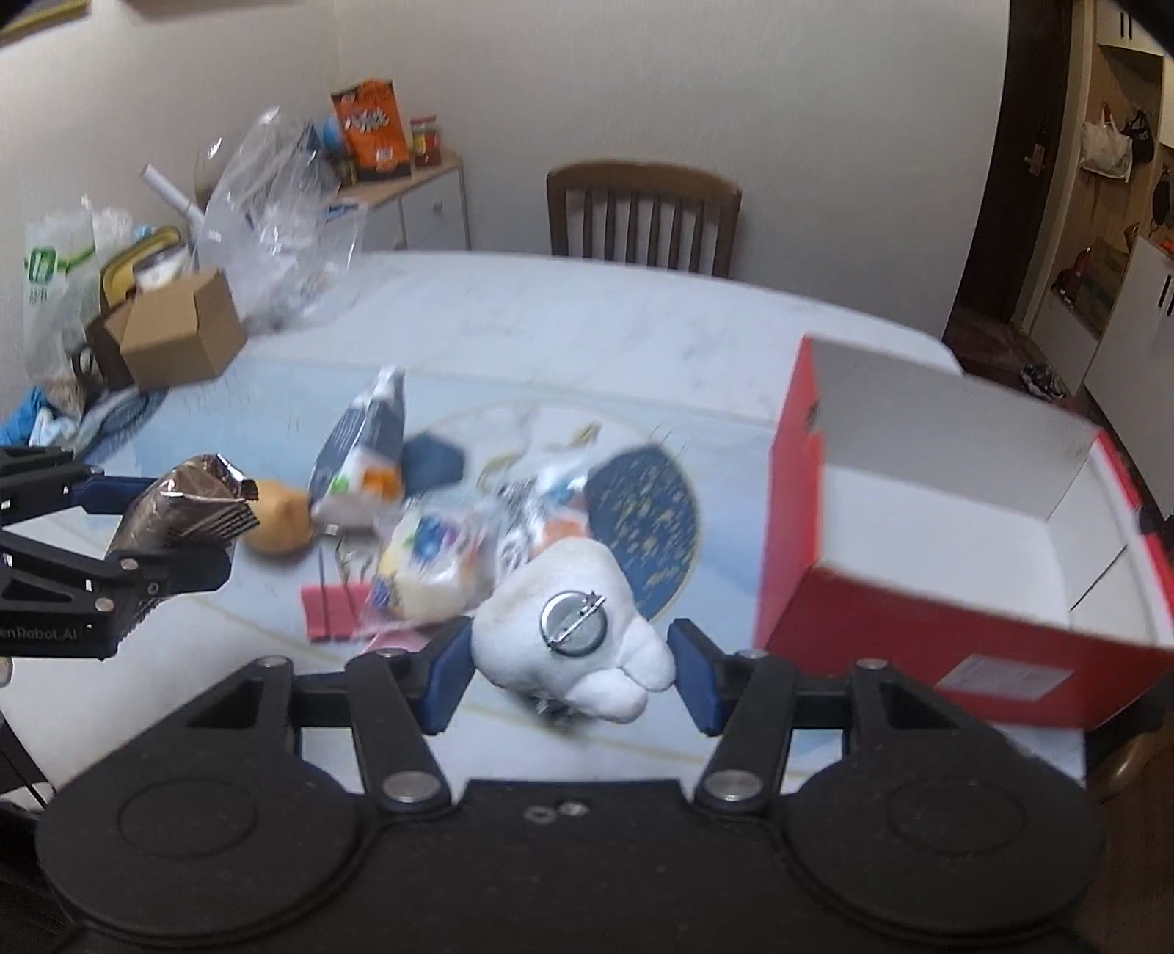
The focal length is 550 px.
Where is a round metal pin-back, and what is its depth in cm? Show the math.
Position in the image: (577, 646)
Opposite edges: (540, 624), (607, 624)
Size in pixels = 607 - 540 = 67 px
Real size ~ 1.7 cm
Distance from the camera = focal length * real size / size in pixels = 550 * 1.7 / 67 = 14.0 cm
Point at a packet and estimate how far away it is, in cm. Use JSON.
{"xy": [178, 510], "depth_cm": 16.9}
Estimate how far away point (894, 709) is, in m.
0.08
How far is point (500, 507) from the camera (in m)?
0.38
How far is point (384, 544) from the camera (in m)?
0.36
